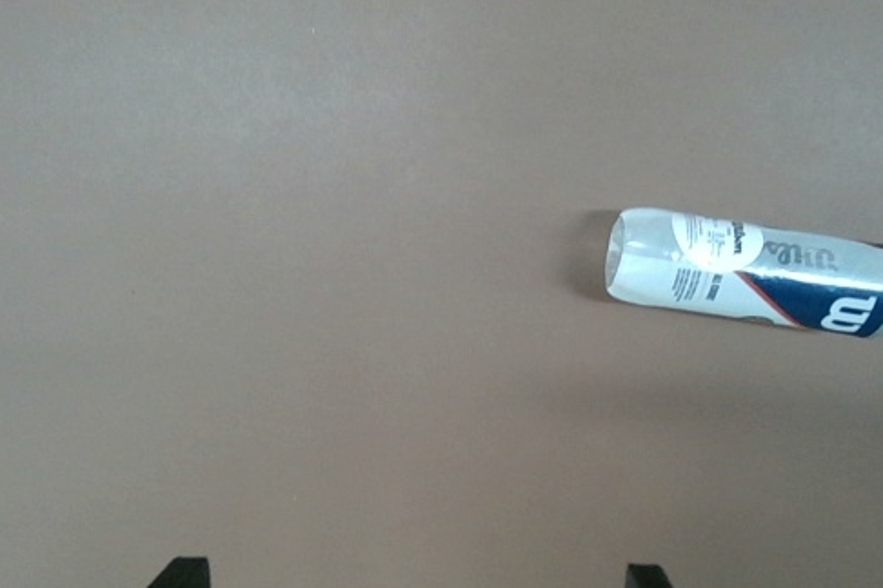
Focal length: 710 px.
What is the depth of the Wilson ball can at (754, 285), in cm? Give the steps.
True size: about 7.0 cm
Endpoints: (749, 319), (763, 228)
Size in the image = sqrt((763 - 749)^2 + (319 - 228)^2) = 92 px
Depth = focal length * true size / size in the image = 710 * 7.0 / 92 = 54.0 cm
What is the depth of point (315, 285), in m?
0.609
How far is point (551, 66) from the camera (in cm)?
56.1
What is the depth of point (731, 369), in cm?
61.1
